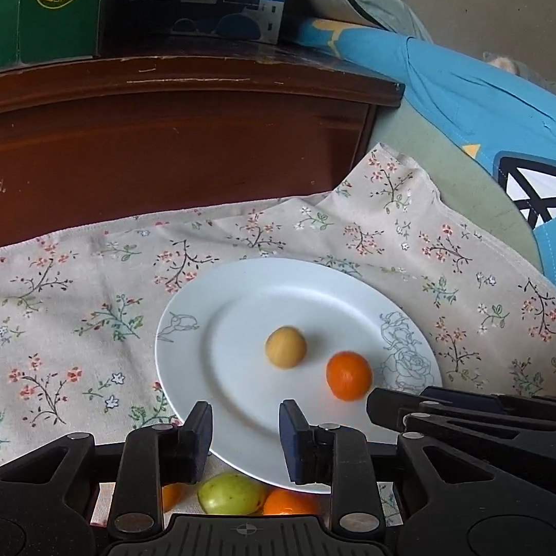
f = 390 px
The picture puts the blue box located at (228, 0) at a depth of 38 cm.
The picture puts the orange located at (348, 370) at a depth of 24 cm.
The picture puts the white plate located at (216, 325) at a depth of 27 cm.
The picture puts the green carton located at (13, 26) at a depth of 17 cm.
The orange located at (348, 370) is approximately 3 cm in width.
